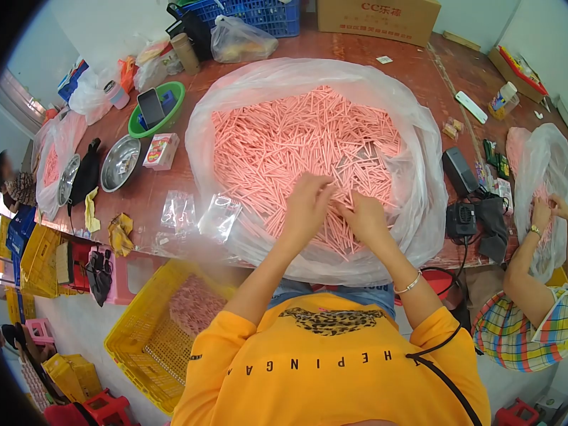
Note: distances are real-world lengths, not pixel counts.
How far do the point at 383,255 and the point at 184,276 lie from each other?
90.8 cm

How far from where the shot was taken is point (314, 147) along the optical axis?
1.640 ft

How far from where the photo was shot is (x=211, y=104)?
392 millimetres

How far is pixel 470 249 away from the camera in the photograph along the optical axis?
40.6 cm

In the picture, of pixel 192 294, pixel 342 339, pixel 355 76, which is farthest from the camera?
pixel 192 294

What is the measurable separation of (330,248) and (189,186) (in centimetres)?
38.9

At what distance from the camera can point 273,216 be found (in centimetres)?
48.2

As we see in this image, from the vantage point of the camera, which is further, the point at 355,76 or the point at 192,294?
the point at 192,294

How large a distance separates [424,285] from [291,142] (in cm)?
42.4

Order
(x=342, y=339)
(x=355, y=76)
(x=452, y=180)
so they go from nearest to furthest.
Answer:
(x=342, y=339)
(x=355, y=76)
(x=452, y=180)

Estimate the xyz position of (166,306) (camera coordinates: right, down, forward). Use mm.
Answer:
(-580, 447, 877)

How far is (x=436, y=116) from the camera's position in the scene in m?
0.52

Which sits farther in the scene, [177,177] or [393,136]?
[177,177]

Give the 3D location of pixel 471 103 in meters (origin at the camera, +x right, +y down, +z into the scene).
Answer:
(0.674, -0.410, 0.495)

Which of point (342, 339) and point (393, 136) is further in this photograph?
point (393, 136)

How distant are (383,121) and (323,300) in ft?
1.52

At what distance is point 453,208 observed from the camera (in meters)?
0.40

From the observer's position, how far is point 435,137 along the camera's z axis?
38.4 centimetres

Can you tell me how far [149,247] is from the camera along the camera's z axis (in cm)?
51.5

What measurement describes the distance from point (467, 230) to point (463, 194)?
11.6 centimetres

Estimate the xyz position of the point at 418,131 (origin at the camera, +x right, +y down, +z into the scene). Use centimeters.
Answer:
(32.4, -20.1, 43.0)

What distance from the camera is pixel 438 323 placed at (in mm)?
269

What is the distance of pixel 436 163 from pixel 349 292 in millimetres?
398
